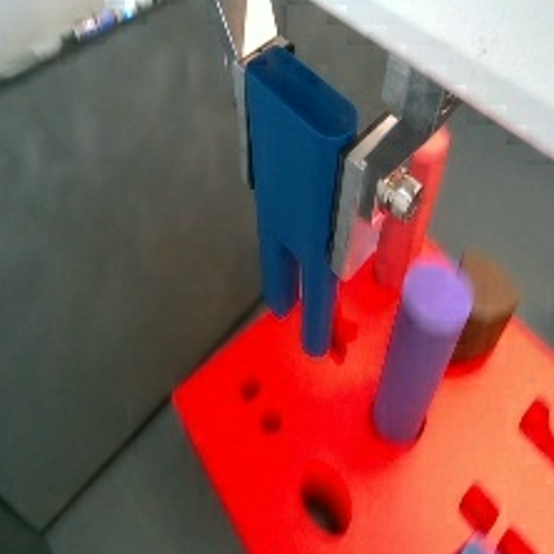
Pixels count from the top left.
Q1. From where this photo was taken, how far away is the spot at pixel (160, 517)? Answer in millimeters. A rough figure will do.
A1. ~284 millimetres.

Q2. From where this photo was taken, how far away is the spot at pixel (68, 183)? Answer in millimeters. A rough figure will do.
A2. ~291 millimetres.

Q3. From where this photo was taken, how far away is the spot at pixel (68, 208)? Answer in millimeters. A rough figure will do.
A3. ~290 millimetres.

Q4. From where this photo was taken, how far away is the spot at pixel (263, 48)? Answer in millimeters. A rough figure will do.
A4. ~134 millimetres.

